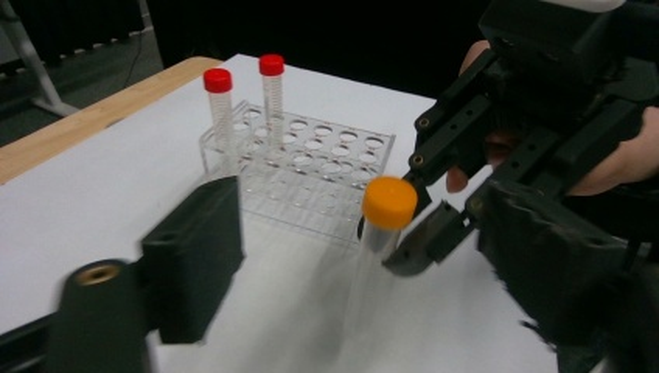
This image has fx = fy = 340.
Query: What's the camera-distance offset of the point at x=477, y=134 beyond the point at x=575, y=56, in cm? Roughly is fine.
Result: 5 cm
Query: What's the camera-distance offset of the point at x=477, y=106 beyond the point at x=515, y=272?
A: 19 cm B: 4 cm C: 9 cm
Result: C
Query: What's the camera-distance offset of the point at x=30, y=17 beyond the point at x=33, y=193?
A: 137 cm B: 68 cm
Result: A
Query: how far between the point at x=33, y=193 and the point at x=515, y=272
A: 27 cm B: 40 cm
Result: B
